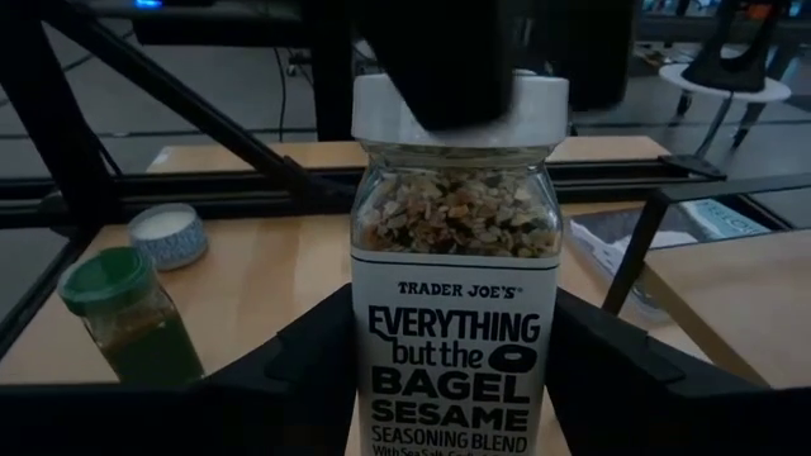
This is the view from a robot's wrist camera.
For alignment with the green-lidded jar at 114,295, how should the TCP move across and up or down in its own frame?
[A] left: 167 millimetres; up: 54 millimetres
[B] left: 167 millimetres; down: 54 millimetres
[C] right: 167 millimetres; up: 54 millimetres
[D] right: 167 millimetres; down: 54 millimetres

B

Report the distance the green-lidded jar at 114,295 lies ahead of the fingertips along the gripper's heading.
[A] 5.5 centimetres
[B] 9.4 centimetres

B

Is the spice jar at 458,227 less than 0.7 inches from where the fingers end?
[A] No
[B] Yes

A

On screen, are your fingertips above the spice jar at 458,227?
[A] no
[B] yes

A

